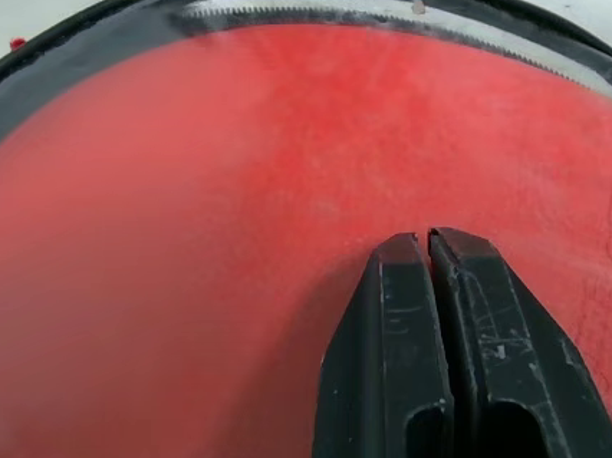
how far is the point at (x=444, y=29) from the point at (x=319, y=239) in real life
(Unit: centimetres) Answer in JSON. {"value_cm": 7.4}
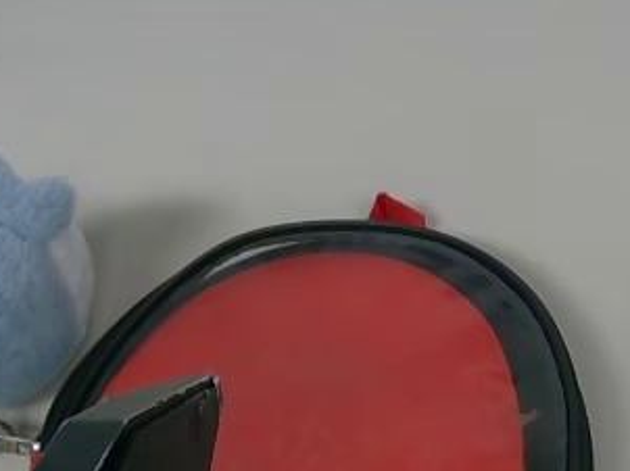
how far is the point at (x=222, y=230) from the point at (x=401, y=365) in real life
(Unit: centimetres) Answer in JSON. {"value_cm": 10.0}
